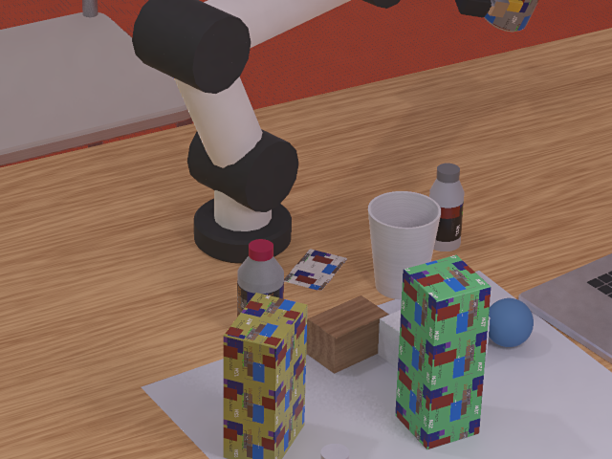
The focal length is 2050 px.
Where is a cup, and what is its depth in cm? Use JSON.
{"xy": [401, 236], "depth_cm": 252.5}
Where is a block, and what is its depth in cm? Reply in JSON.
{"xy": [344, 334], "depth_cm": 242.8}
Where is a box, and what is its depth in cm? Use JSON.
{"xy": [264, 379], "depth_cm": 222.5}
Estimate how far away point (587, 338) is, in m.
2.502
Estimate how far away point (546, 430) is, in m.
2.360
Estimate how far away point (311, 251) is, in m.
2.681
